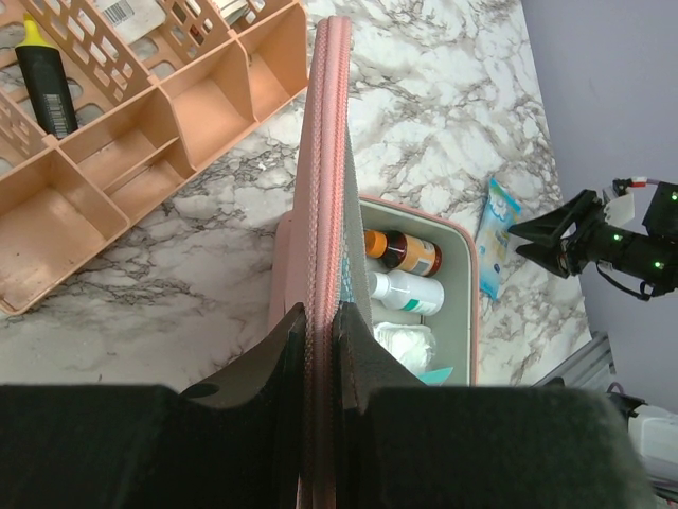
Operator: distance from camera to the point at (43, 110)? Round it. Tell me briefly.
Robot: The point at (43, 110) sits 12 inches from the camera.
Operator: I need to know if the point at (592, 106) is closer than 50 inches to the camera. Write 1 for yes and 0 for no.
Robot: 1
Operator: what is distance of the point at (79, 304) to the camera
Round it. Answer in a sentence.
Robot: The picture puts the point at (79, 304) at a depth of 13 inches.
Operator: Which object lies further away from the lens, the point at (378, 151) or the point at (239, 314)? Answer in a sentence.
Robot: Between the point at (378, 151) and the point at (239, 314), the object deeper in the scene is the point at (378, 151).
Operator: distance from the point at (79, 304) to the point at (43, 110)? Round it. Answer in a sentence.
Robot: The point at (43, 110) lies at a distance from the point at (79, 304) of about 6 inches.
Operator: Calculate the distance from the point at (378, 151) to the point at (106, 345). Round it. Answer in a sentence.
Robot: The Euclidean distance from the point at (378, 151) to the point at (106, 345) measures 15 inches.
